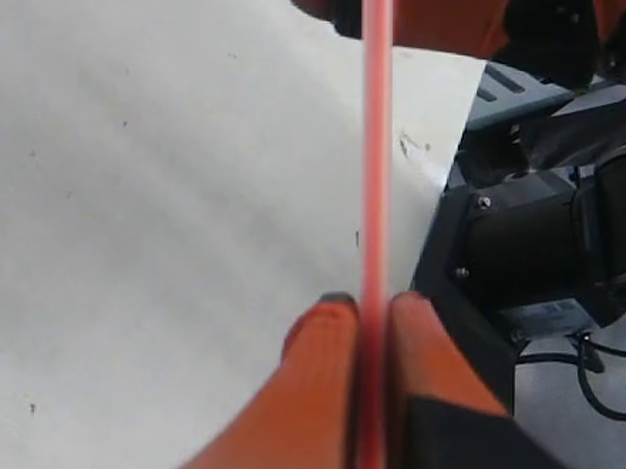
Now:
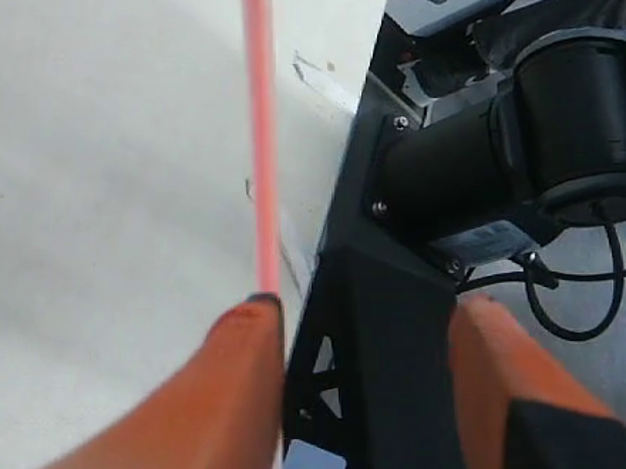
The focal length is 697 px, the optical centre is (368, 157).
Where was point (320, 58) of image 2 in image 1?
[420, 139]
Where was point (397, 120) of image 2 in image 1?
[481, 199]
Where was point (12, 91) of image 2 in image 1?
[202, 132]
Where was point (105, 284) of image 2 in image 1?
[251, 299]
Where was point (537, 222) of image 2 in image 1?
[602, 304]
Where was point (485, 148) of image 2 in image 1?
[566, 232]
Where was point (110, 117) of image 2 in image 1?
[265, 163]
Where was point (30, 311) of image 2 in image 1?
[200, 309]
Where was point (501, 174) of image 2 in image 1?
[578, 256]
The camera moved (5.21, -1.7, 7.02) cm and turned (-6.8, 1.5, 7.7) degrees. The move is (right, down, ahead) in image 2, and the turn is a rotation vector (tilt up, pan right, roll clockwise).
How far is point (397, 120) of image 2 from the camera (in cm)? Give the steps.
Same point in image 1: (481, 199)
Lens distortion: small
With the camera's turn undone = (481, 199) rotated by (6.8, -1.5, -7.7) degrees = (462, 102)
Parallax in x = 462 - 397 = 65 px
Pixels from centre = 462 - 368 = 94 px
Depth = (focal length · move right - pixels from centre · move ahead) / parallax = (697 · 5.21 - 94 · 7.02) / 65 = (3631.37 - 659.88) / 65 = 2971.49 / 65 = 45.7 cm
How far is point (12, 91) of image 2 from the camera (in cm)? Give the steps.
Same point in image 1: (202, 132)
Lens distortion: small
With the camera's turn undone = (202, 132) rotated by (6.8, -1.5, -7.7) degrees = (173, 72)
Parallax in x = 173 - 12 = 161 px
Pixels from centre = 173 - 368 = -195 px
Depth = (focal length · move right - pixels from centre · move ahead) / parallax = (697 · 5.21 - (-195) · 7.02) / 161 = (3631.37 - (-1368.9)) / 161 = 5000.27 / 161 = 31.1 cm
